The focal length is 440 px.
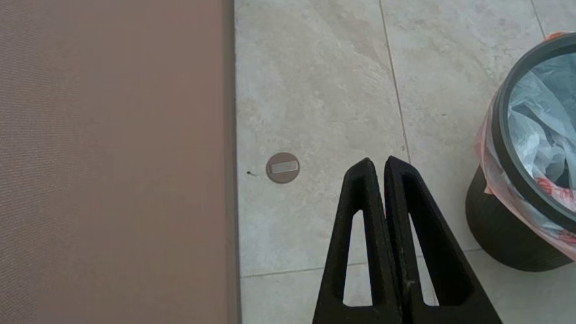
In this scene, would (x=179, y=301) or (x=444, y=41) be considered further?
(x=444, y=41)

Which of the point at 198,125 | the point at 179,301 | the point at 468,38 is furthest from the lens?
the point at 468,38

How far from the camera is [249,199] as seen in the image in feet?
2.480

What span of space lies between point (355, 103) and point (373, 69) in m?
0.088

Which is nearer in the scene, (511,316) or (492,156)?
(492,156)

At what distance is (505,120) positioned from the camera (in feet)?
1.471

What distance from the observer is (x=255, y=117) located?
2.740 ft

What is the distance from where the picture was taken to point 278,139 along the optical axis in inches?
31.80

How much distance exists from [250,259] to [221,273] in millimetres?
95

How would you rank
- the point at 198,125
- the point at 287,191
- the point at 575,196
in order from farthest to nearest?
the point at 287,191
the point at 198,125
the point at 575,196

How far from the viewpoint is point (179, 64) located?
0.639 meters

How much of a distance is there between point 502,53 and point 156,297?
76.2 centimetres

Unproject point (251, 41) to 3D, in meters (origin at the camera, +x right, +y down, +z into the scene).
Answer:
(-0.073, -0.243, 0.927)

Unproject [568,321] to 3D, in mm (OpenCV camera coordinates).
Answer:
(415, 237, 597)

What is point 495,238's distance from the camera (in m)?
0.606

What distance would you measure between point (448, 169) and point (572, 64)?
0.274 meters

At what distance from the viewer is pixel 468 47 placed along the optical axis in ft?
2.822

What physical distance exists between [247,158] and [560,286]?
0.550 meters

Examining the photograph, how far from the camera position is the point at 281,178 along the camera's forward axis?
76.9 cm

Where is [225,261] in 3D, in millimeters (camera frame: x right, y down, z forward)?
(-89, 144, 638)

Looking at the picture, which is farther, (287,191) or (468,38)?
(468,38)

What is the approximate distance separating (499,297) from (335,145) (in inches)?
14.62

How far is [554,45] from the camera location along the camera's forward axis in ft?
1.606
